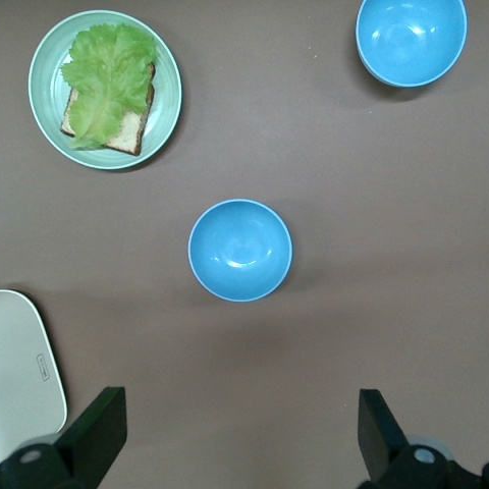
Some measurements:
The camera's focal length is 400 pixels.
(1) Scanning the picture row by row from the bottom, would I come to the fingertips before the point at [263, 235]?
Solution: yes
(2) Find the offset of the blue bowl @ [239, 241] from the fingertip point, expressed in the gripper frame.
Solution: left 3.1 centimeters / up 3.7 centimeters / forward 39.7 centimeters
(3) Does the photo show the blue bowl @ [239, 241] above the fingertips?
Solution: yes
